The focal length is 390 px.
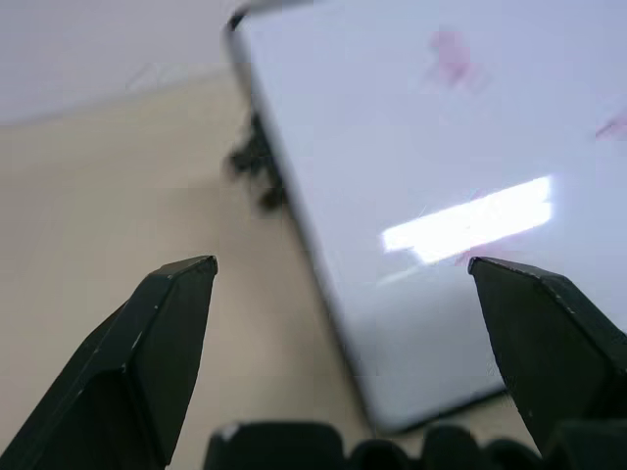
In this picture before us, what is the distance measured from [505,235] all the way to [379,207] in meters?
0.052

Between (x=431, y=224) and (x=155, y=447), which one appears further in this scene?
(x=431, y=224)

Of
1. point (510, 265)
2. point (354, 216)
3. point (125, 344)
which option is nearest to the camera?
point (125, 344)

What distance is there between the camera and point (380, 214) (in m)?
0.155

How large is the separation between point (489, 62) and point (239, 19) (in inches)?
4.60

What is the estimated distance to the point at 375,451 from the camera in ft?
0.189

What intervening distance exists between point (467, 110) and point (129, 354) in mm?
165

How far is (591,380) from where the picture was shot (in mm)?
65

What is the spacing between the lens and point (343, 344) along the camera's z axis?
0.470 feet

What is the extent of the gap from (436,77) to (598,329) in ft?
0.458

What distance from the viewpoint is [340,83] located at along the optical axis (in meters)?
0.168

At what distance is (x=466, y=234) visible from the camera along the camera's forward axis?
0.508ft

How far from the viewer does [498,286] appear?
0.092 m

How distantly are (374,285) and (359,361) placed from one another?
0.094 feet

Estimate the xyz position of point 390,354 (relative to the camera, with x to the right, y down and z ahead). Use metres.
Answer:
(0.028, 0.043, 0.141)

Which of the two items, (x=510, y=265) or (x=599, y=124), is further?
(x=599, y=124)

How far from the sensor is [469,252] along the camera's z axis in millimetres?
153

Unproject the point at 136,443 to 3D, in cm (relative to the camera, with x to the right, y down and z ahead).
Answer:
(-3.1, 3.6, 6.7)

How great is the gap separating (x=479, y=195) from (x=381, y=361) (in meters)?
0.079

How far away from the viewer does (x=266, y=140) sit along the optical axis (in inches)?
6.28

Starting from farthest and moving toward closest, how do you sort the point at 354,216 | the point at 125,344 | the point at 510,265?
the point at 354,216 → the point at 510,265 → the point at 125,344

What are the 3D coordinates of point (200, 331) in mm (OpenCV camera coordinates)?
(-27, 22, 90)

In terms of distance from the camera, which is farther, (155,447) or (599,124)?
(599,124)
